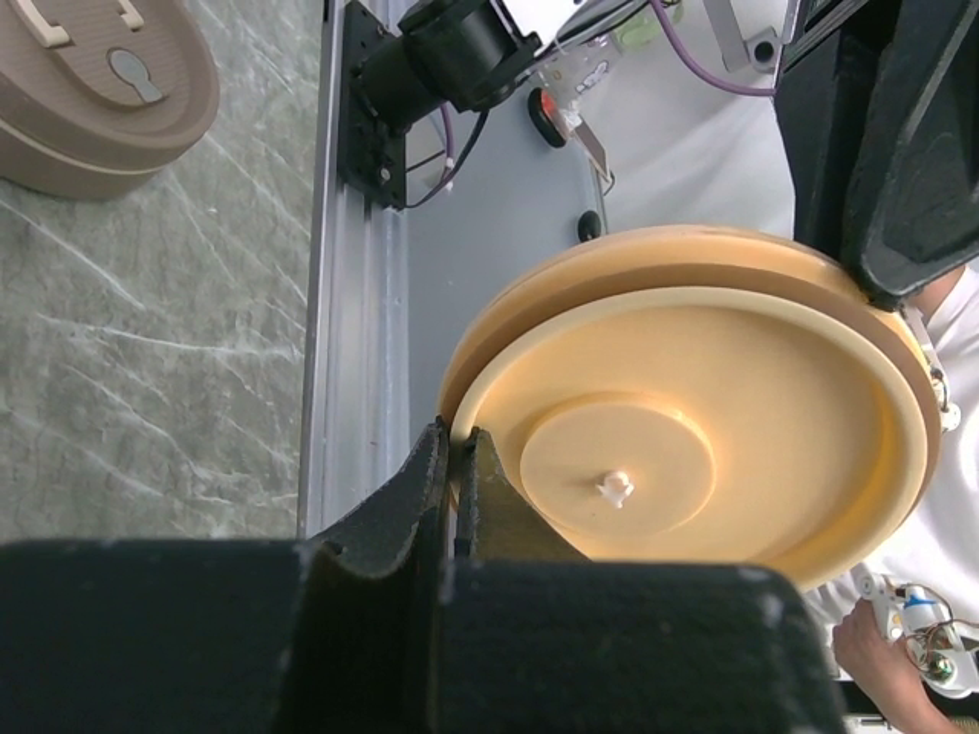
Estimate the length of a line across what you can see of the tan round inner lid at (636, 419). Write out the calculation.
Real size ~ 9.9 cm
Edges: (464, 396), (927, 460)
Size in pixels = sqrt((927 - 464)**2 + (460 - 396)**2) = 467 px
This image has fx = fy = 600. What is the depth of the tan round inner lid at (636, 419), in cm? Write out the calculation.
Depth = focal length * real size / size in pixels = 600 * 9.9 / 467 = 12.7 cm
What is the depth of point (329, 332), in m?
0.416
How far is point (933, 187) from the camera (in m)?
0.110
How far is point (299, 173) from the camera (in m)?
0.433
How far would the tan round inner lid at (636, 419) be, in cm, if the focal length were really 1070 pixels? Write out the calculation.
Depth = focal length * real size / size in pixels = 1070 * 9.9 / 467 = 22.7 cm
